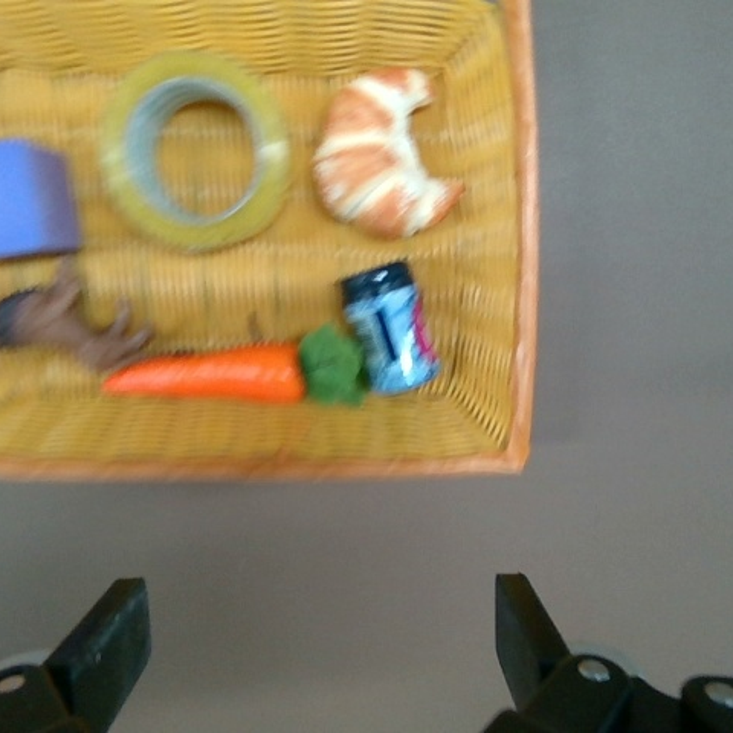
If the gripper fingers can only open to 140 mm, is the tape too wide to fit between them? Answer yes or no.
no

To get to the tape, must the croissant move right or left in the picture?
left

